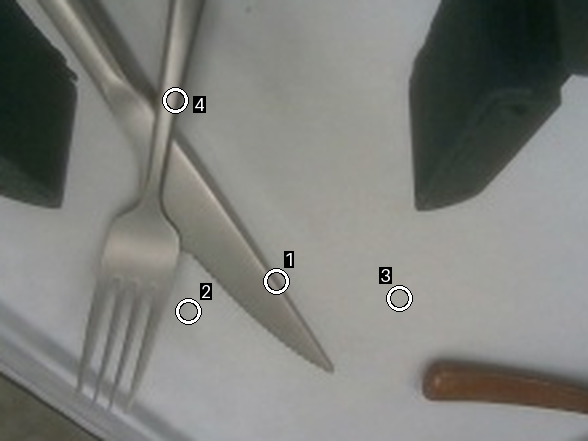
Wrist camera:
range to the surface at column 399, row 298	20cm
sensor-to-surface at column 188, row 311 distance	20cm
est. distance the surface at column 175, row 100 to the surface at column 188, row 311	8cm
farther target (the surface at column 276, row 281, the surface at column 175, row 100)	the surface at column 276, row 281
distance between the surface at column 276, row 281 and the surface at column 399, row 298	4cm
